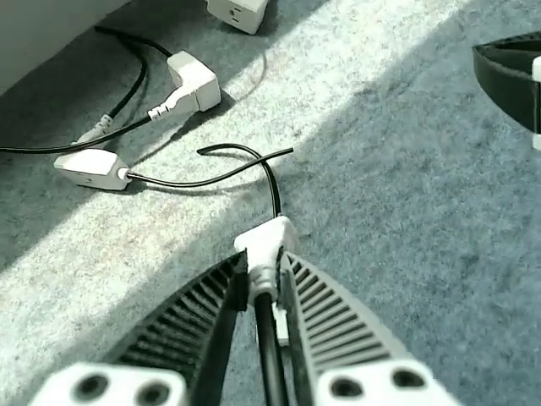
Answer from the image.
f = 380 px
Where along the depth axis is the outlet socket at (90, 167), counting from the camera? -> 28.0 cm
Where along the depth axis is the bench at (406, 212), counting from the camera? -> 24.8 cm
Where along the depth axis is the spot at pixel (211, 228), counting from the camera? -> 26.8 cm
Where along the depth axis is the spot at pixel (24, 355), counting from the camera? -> 25.8 cm
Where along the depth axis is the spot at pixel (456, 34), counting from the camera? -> 30.5 cm
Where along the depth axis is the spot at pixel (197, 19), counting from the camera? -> 37.3 cm
